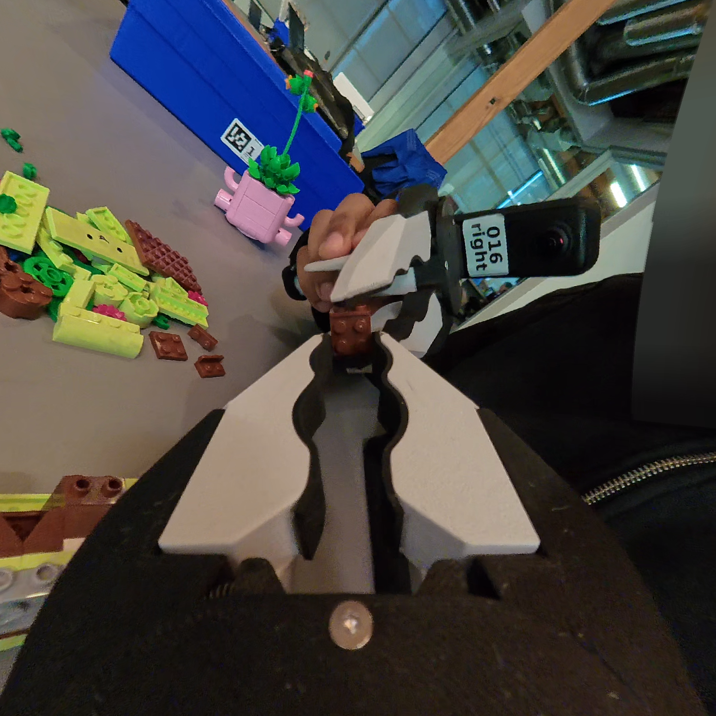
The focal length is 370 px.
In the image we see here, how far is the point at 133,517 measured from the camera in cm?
6.7

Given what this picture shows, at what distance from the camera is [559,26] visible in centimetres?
230.9

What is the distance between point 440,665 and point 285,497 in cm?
3.7

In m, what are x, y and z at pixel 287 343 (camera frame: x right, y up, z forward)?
(-0.057, 0.011, 0.302)

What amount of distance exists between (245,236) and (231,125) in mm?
156

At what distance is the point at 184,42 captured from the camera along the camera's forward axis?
0.37 m

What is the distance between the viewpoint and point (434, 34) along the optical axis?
5.18m

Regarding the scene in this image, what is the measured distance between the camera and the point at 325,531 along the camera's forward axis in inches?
8.07

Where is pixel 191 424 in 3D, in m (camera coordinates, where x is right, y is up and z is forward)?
(-0.082, -0.033, 0.181)

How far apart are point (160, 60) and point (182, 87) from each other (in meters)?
0.03

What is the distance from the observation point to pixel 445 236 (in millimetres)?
229

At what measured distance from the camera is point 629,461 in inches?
7.43

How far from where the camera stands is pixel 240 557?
6.2 cm

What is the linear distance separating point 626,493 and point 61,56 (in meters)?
0.50

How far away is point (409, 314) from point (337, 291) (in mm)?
73

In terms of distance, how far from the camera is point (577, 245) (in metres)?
0.22

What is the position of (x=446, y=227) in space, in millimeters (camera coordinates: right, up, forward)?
(55, 80, 233)
